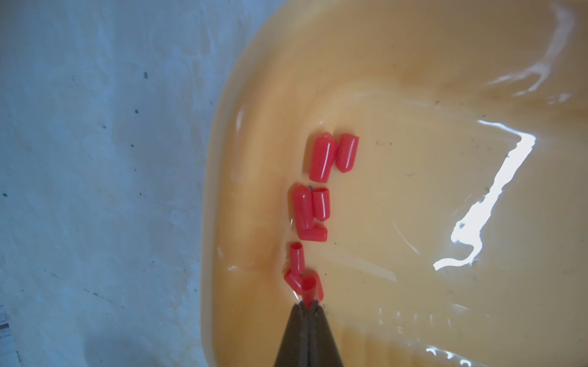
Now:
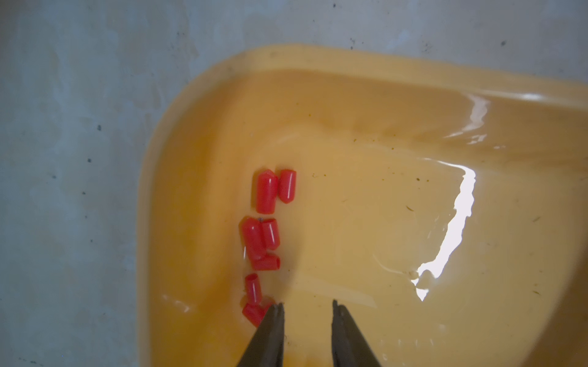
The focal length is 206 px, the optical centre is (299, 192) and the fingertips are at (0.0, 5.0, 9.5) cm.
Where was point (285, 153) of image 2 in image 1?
[348, 115]
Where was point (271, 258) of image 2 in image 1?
[319, 229]
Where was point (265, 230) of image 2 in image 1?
[316, 199]
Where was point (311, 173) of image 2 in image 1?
[376, 140]
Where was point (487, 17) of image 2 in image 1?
out of view
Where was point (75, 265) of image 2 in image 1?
[126, 215]
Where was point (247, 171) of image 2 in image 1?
[302, 132]
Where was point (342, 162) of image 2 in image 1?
[416, 129]
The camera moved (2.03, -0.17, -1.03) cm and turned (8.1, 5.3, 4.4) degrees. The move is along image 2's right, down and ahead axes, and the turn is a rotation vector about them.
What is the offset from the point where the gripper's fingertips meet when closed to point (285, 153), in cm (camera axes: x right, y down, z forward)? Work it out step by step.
In image 1: (348, 115)
Lens distortion: small
Corrected for the turn = (348, 115) rotated by (-8.1, -5.3, -4.4) degrees = (322, 145)
Parallax in x = 322 - 285 = 37 px
Pixels from centre = 322 - 299 = 23 px
Depth = (focal length * move right - pixels from centre * move ahead) / parallax = (206 * 2.03 - 23 * (-1.03)) / 37 = (418.18 - (-23.69)) / 37 = 441.87 / 37 = 11.9 cm
Right of the camera ~ -0.9 cm
Down from the camera ~ -2.1 cm
From the fingertips = (right, down, depth) - fingertips = (-0.9, -2.1, 11.9) - (0.0, 5.0, 9.5) = (-0.9, -7.1, 2.4) cm
Between the fingers? no
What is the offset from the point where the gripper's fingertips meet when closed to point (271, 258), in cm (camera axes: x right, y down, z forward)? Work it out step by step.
In image 1: (319, 229)
Lens distortion: small
Corrected for the turn = (319, 229) rotated by (-8.1, -5.3, -4.4) degrees = (304, 259)
Parallax in x = 304 - 271 = 33 px
Pixels from centre = 304 - 299 = 5 px
Depth = (focal length * move right - pixels from centre * move ahead) / parallax = (206 * 2.03 - 5 * (-1.03)) / 33 = (418.18 - (-5.15)) / 33 = 423.33 / 33 = 12.8 cm
Right of the camera ~ -1.8 cm
Down from the camera ~ 3.8 cm
From the fingertips = (right, down, depth) - fingertips = (-1.8, 3.8, 12.8) - (0.0, 5.0, 9.5) = (-1.8, -1.2, 3.3) cm
Between the fingers? no
